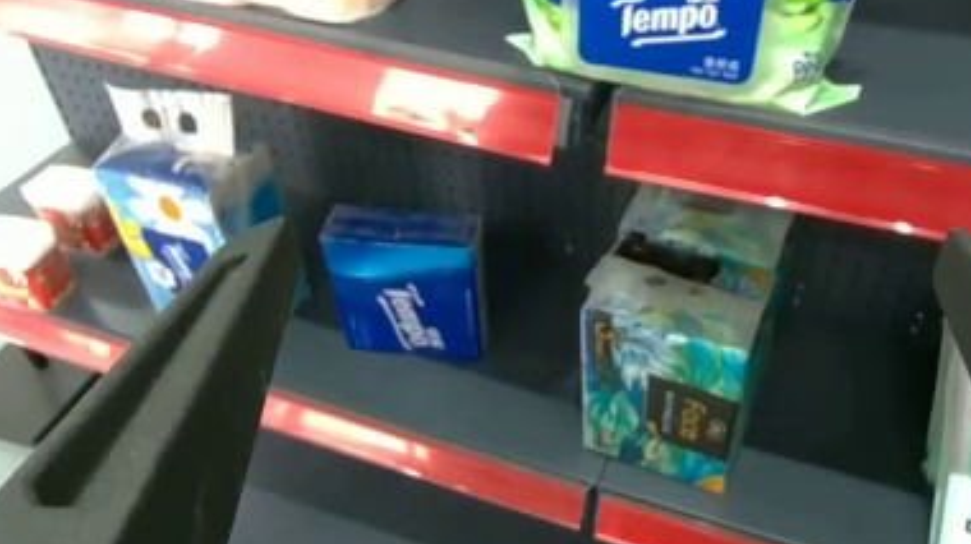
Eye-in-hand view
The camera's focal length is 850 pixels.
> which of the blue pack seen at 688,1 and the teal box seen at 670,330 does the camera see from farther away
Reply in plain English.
It would be the teal box.
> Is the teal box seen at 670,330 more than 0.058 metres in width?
yes
